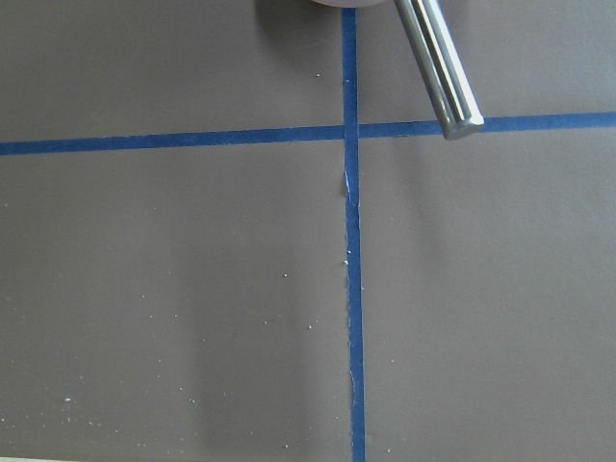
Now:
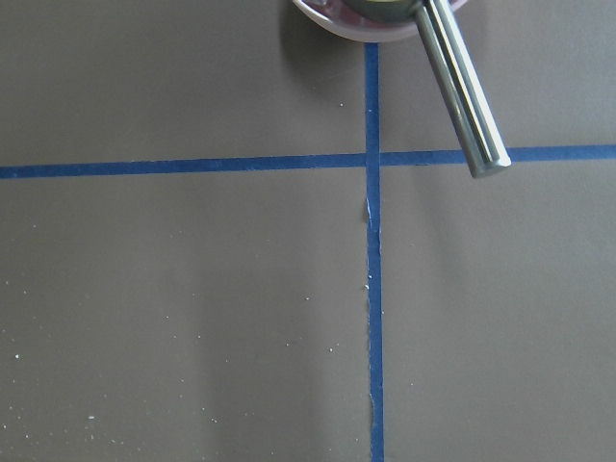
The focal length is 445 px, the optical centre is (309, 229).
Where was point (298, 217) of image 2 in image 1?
[276, 191]
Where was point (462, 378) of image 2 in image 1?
[444, 355]
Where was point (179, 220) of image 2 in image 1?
[154, 197]
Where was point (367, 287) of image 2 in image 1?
[346, 263]
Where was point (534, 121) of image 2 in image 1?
[516, 90]
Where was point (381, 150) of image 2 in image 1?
[359, 122]
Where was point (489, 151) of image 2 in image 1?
[461, 109]
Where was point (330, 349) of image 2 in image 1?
[310, 327]
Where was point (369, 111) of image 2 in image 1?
[346, 81]
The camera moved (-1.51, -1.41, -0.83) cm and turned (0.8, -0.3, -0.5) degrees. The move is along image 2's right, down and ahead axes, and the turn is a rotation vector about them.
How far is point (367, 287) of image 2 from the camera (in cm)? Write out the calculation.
Match in image 1: (346, 263)
Lens distortion: small
Without the rotation = (346, 263) rotated by (-0.8, 0.3, 0.5) degrees = (348, 270)
Shift in x = 348 - 367 = -19 px
Pixels from centre = 348 - 309 = 39 px
Depth = (focal length · move right - pixels from centre · move ahead) / shift = (445 · (-1.51) - 39 · (-0.83)) / (-19) = (-671.95 - (-32.37)) / (-19) = -639.58 / (-19) = 33.7 cm
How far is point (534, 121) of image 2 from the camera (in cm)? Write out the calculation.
Match in image 1: (516, 90)
Lens distortion: small
Without the rotation = (516, 90) rotated by (-0.8, 0.3, 0.5) degrees = (519, 98)
Shift in y = 98 - 121 = -23 px
Pixels from centre = 98 - 229 = -131 px
Depth = (focal length · move down - pixels from centre · move ahead) / shift = (445 · (-1.41) - (-131) · (-0.83)) / (-23) = (-627.45 - 108.73) / (-23) = -736.18 / (-23) = 32.0 cm
